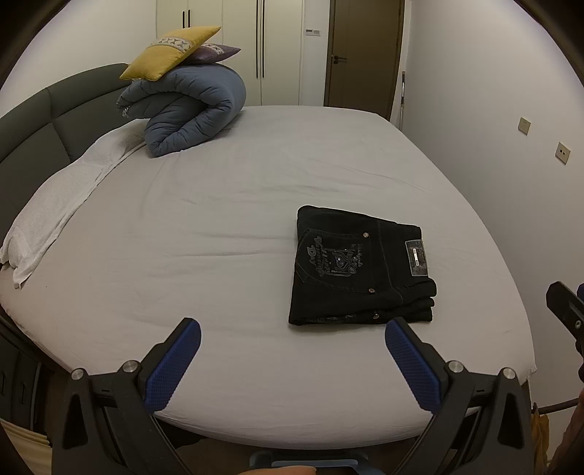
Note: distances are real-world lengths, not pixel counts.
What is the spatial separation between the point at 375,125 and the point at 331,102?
1.33 metres

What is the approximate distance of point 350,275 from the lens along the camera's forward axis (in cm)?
37.9

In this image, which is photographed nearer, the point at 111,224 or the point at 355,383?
the point at 355,383

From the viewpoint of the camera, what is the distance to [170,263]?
37.4 cm

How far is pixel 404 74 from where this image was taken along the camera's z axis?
155.4 centimetres

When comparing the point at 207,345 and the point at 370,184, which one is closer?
the point at 207,345

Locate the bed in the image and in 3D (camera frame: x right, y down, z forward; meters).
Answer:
(219, 219), at (-0.149, -0.064, 0.448)

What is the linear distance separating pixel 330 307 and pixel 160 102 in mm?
962

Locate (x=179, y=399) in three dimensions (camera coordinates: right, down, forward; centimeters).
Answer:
(-15.1, 20.2, 22.6)

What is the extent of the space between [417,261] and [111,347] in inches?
22.50

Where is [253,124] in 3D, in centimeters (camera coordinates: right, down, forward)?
(-17.0, -57.8, 90.0)

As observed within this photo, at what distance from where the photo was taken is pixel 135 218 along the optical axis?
456 mm

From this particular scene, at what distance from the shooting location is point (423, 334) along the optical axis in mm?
310

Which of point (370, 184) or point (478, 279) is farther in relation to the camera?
point (370, 184)

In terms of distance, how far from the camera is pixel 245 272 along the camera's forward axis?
38.0 cm

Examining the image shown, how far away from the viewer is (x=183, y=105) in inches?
26.47

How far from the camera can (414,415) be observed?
0.23 meters

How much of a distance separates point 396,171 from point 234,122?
78.8 cm
